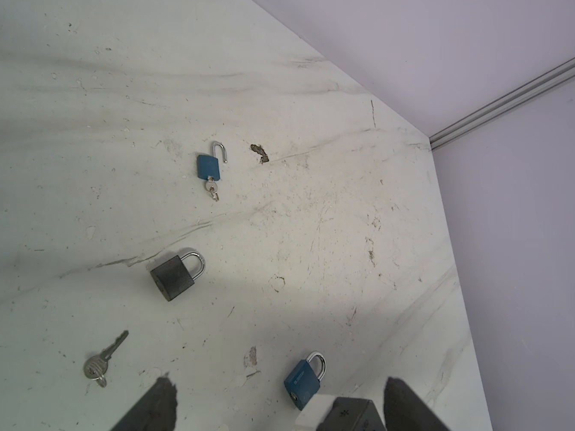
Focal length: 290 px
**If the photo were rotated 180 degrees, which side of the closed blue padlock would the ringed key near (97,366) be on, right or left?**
right

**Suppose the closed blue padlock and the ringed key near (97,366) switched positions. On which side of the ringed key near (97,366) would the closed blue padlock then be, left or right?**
left

